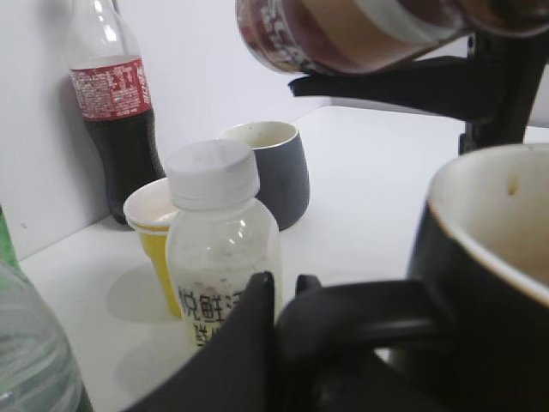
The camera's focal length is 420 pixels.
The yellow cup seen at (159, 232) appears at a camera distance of 26 cm.
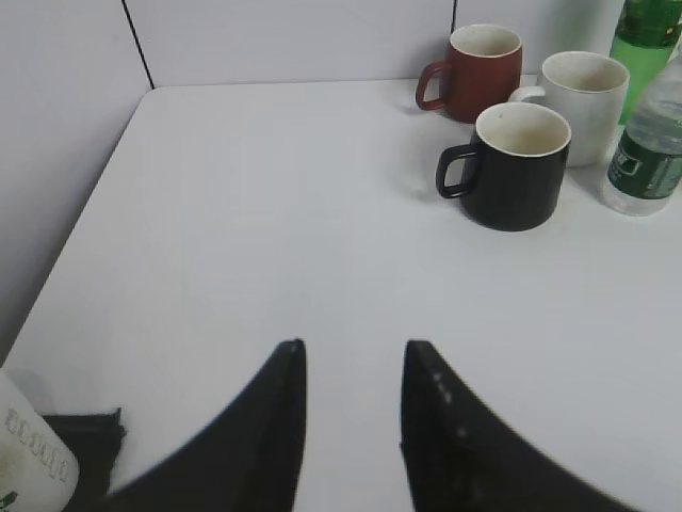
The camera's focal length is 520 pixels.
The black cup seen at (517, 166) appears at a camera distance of 44 cm.
